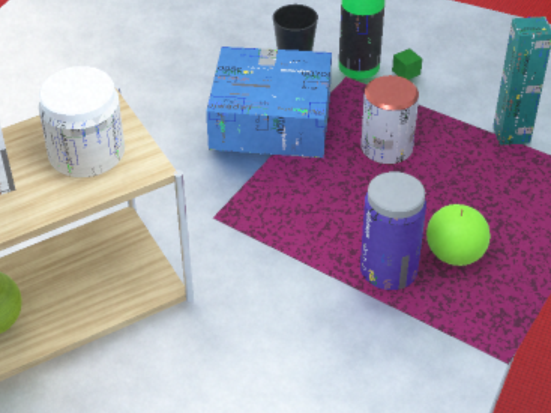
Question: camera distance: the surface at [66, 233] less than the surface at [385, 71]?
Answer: Yes

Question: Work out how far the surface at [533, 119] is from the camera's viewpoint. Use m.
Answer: The depth of the surface at [533, 119] is 1.49 metres.

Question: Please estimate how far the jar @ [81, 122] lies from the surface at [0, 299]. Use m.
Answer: A string stretched from the jar @ [81, 122] to the surface at [0, 299] would measure 0.27 metres.

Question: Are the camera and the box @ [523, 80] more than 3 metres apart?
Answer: No

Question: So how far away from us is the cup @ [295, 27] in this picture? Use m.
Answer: The camera depth at the cup @ [295, 27] is 1.63 metres.

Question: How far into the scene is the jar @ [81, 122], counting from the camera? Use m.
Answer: The jar @ [81, 122] appears at a camera distance of 1.10 metres.

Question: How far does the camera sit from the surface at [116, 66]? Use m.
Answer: The estimated depth of the surface at [116, 66] from the camera is 1.65 metres.

